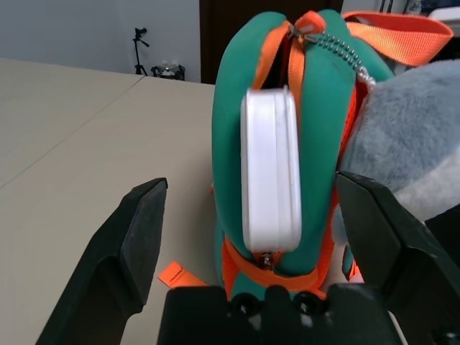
[INFO] depth of the flat white hard pencil case (centimeters): 15
[INFO] object length the flat white hard pencil case (centimeters): 9
[INFO] breadth of the flat white hard pencil case (centimeters): 3
